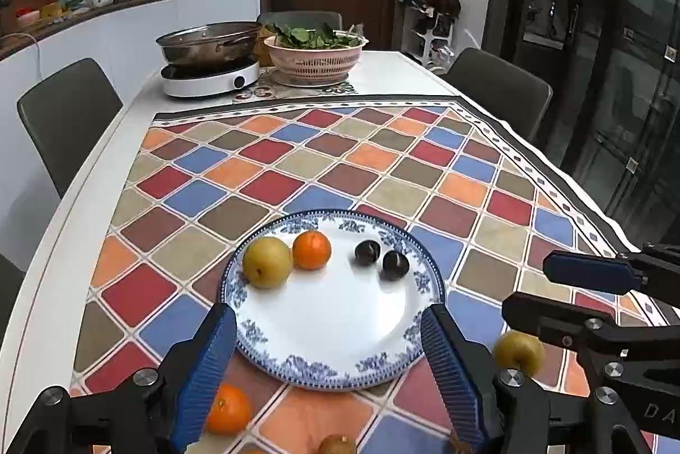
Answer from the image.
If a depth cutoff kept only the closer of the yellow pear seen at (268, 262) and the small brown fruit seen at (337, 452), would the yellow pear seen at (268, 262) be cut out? yes
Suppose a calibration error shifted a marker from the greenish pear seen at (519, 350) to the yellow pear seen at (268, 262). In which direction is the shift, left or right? left
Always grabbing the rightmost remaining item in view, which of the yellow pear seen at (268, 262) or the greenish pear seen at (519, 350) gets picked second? the yellow pear
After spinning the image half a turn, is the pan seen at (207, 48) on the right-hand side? yes
